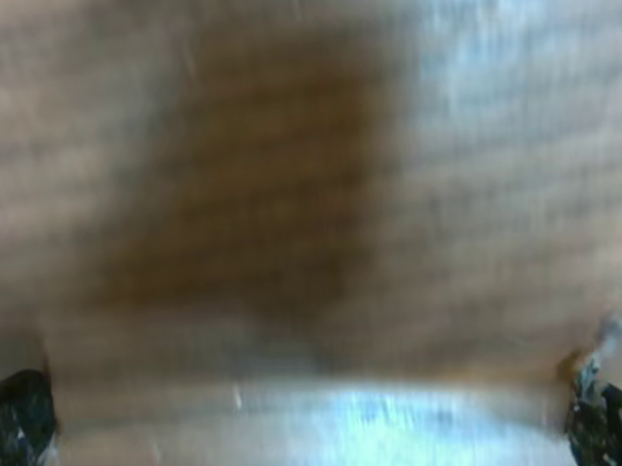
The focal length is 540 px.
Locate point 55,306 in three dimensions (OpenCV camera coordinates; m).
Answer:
(-0.042, 0.012, 0.089)

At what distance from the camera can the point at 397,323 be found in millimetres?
88

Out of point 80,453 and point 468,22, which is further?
point 80,453

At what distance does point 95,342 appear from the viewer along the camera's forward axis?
0.297 feet

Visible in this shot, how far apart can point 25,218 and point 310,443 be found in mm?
61

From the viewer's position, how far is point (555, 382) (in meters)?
0.091

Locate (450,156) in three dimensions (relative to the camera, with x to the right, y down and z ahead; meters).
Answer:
(0.021, -0.011, 0.079)

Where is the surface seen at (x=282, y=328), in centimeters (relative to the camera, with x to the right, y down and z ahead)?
(-0.5, 1.6, 8.9)

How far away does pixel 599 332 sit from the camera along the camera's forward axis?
8.8 cm

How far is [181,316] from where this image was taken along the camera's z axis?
8.9 centimetres

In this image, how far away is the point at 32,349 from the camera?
0.091 meters

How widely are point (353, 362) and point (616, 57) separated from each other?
0.061 m

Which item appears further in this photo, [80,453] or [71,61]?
[80,453]

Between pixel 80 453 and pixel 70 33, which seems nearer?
pixel 70 33

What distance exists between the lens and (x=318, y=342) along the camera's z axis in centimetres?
9.0

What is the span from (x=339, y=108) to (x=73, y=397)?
6.7cm

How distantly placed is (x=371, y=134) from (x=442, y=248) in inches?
0.84

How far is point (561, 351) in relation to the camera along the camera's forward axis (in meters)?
0.089

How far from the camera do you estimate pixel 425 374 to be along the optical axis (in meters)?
0.091

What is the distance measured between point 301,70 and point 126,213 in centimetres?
3.5
